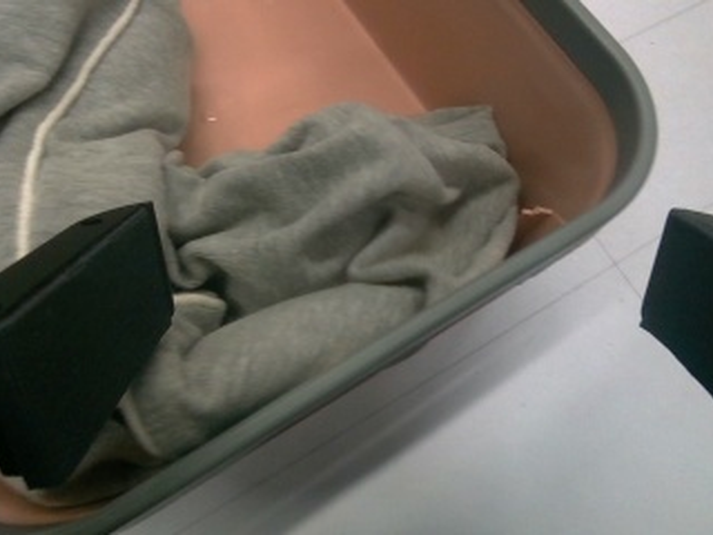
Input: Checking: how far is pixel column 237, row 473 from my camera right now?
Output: 17.1cm
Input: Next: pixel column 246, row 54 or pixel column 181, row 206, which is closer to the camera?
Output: pixel column 181, row 206
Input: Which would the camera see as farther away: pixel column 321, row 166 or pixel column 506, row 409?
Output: pixel column 506, row 409
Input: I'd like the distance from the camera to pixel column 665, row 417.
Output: 18.1cm
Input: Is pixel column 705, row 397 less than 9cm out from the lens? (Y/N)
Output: N
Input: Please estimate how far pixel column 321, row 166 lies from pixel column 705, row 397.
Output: 17.5cm
